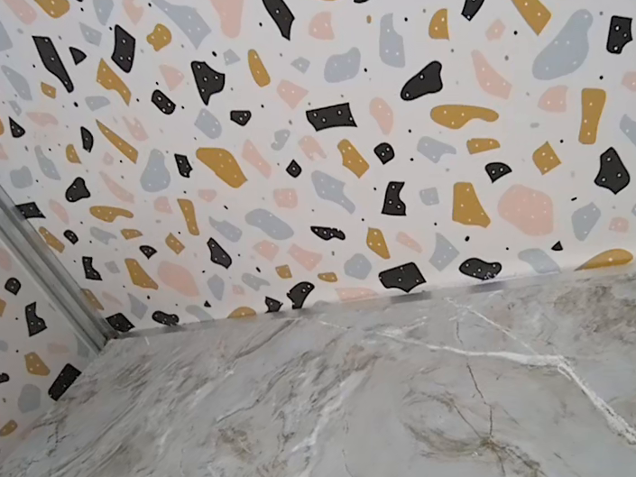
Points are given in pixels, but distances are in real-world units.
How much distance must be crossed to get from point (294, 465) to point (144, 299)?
0.463 m

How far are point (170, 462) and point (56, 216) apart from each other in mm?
408

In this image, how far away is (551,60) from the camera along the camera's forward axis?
540 mm

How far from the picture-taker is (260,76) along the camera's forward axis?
0.674 metres

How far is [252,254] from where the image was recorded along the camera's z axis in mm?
808

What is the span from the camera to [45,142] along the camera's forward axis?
84.3 centimetres

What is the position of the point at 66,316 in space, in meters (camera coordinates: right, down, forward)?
(-0.367, 0.117, 0.977)

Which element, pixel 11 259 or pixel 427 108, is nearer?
pixel 427 108

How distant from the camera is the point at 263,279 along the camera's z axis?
0.821 m

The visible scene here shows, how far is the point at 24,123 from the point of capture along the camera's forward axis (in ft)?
2.753

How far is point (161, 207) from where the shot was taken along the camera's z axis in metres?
0.828

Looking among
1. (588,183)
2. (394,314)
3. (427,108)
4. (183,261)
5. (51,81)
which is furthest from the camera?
(183,261)

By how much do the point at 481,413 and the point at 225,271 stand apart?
446mm

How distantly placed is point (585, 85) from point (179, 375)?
0.558 m

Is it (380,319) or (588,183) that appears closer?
(588,183)

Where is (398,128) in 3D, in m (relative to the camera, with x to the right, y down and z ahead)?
(0.086, -0.101, 0.636)

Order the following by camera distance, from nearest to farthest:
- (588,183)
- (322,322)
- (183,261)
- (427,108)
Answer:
(588,183)
(427,108)
(322,322)
(183,261)

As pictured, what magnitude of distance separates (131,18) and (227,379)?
36.9cm

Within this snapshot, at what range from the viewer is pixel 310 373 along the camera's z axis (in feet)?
2.142

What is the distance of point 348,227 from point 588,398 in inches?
13.82

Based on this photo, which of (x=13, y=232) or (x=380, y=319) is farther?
(x=13, y=232)

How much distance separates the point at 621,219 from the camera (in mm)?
573

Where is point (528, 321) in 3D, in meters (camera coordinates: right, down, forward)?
(0.203, 0.074, 0.557)
